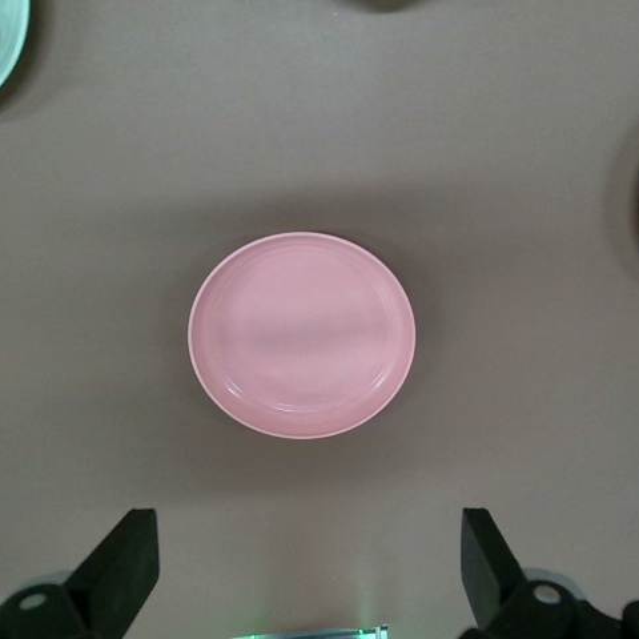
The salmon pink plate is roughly 0.199 m across.
